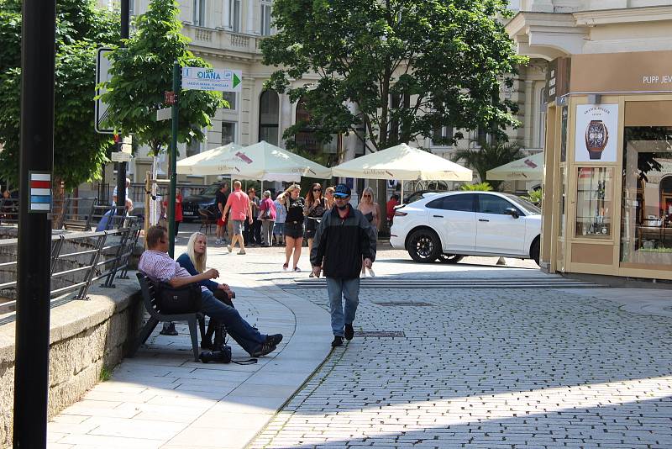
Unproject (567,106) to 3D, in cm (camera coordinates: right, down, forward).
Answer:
(411, -210, 1948)

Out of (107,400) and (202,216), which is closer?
(107,400)

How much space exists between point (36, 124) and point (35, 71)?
24 centimetres

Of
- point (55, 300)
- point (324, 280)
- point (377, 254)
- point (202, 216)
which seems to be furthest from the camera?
point (202, 216)

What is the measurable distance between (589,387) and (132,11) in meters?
39.8

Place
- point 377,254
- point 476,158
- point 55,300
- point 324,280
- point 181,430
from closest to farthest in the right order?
point 181,430 < point 55,300 < point 324,280 < point 377,254 < point 476,158

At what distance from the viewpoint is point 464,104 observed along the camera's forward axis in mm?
34312

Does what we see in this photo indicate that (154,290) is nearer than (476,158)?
Yes

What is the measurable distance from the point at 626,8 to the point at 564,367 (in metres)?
12.7

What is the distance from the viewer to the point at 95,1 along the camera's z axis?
2245 centimetres

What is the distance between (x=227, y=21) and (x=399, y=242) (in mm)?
28256

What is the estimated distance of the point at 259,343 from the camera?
10070 mm

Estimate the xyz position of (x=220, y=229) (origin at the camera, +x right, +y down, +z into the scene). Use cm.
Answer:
(-315, 15, 2994)

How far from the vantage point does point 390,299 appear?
15.8 metres

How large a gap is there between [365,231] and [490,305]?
172 inches

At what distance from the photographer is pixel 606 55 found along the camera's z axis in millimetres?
18766

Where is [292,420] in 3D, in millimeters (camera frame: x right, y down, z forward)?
(-294, 1331, 7441)

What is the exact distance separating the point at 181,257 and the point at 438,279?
363 inches

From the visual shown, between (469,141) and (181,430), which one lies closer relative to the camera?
(181,430)

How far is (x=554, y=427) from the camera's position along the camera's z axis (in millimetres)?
7211

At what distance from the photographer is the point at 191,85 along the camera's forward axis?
1311cm

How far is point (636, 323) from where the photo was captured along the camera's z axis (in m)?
13.3

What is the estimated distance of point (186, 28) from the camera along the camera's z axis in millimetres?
47719
